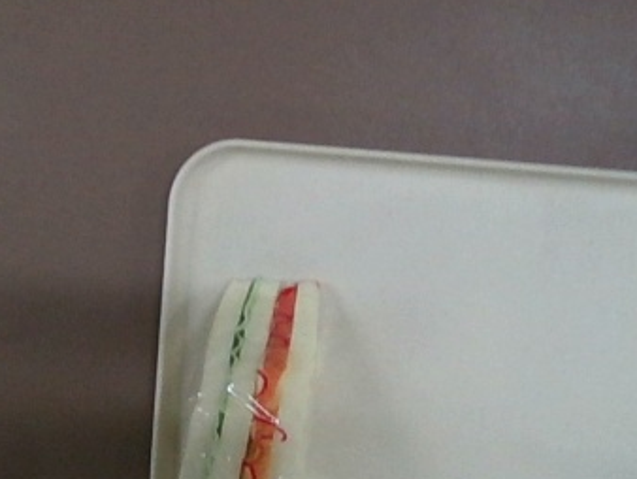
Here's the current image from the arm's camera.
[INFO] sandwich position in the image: (245, 429)
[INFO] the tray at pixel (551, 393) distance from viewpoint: 0.368 m
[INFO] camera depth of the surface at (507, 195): 0.363 m
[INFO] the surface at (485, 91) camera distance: 0.363 m
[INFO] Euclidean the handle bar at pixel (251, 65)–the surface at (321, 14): can't see any handle bar
